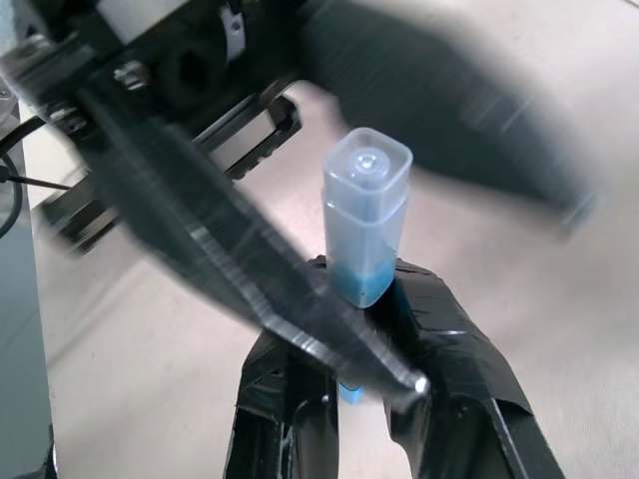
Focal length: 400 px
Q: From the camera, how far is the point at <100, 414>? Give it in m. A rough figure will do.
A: Approximately 0.21 m.
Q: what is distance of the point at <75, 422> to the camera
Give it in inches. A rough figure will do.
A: Approximately 8 in.
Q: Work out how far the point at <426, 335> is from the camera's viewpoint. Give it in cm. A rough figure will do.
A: Approximately 6 cm.
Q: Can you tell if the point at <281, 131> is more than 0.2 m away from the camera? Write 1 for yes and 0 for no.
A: 0
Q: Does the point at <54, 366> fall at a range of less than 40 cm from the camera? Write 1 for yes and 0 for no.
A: 1
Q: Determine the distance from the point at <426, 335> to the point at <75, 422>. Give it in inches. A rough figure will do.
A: Approximately 9 in.
